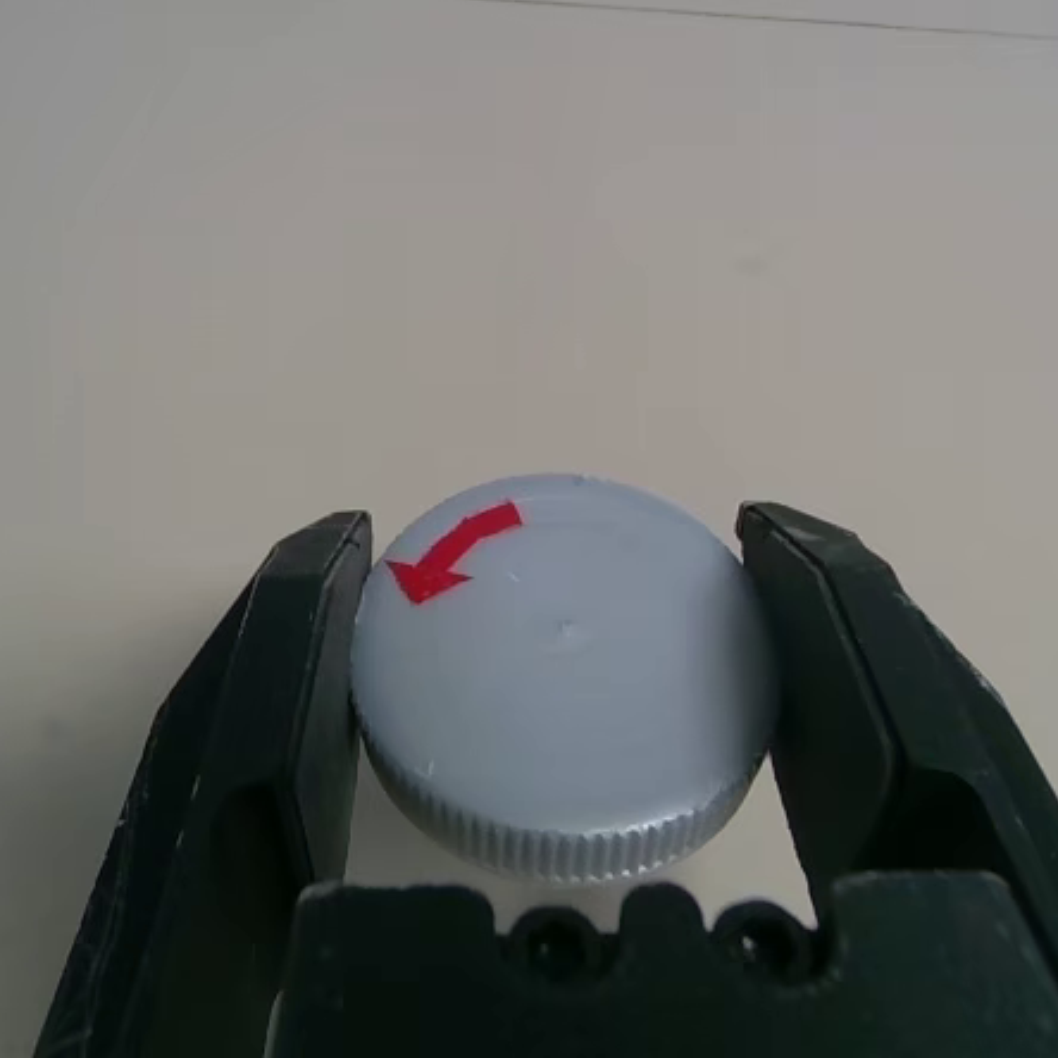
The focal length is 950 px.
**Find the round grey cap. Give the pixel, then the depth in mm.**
[563, 666], 106mm

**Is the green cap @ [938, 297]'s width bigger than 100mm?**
No green cap visible.

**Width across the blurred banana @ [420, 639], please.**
No blurred banana visible.

